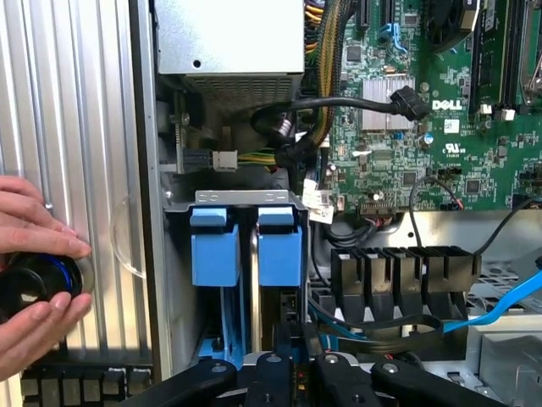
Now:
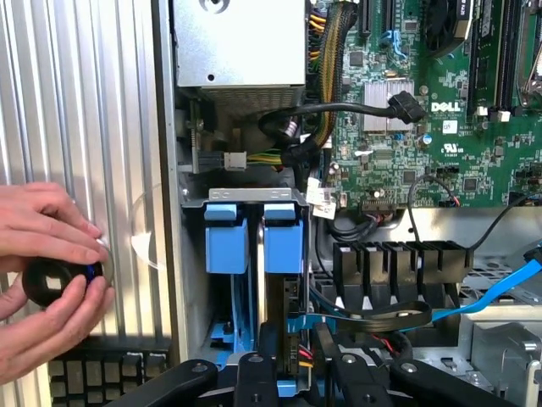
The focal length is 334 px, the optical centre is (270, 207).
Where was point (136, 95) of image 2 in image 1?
[119, 91]
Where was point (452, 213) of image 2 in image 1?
[454, 216]
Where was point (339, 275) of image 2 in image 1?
[338, 285]
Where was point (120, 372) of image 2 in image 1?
[101, 390]
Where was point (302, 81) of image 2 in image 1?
[301, 69]
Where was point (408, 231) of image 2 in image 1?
[408, 235]
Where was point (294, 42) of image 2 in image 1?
[291, 25]
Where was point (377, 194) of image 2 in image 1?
[376, 197]
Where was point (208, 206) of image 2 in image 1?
[195, 210]
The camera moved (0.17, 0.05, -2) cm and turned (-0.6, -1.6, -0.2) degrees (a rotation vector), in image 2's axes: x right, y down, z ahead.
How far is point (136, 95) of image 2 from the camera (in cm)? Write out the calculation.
In image 1: (119, 91)
Lens distortion: small
Corrected for the turn = (119, 91) rotated by (0.6, 1.6, 0.2) degrees = (130, 88)
Shift in y = 88 - 95 = -7 px, too small to triangulate
Depth: about 33.0 cm
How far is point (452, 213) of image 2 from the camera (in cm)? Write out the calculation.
In image 1: (454, 216)
Lens distortion: small
Corrected for the turn = (454, 216) rotated by (0.6, 1.6, 0.2) degrees = (466, 213)
Shift in x = 466 - 452 = 14 px
Pixels from centre = 466 - 270 = 196 px
Depth = (focal length * move right - pixels from centre * move ahead) / shift = (334 * 0.17 - 196 * (-2)) / 14 = (56.78 - (-392)) / 14 = 448.78 / 14 = 32.1 cm
